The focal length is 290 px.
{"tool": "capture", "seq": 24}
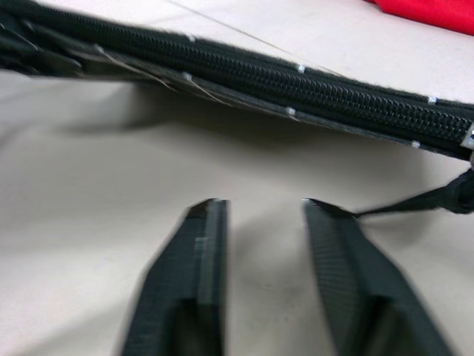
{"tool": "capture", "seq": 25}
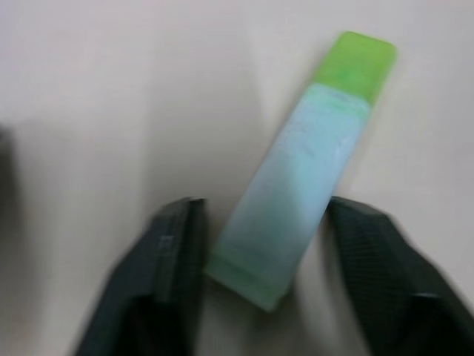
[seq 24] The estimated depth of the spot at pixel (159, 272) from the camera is 2.5 inches.
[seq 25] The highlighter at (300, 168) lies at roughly 3.5 inches from the camera.
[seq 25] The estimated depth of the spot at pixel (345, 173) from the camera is 4.0 inches.
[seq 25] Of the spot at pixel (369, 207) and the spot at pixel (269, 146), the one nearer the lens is the spot at pixel (369, 207).
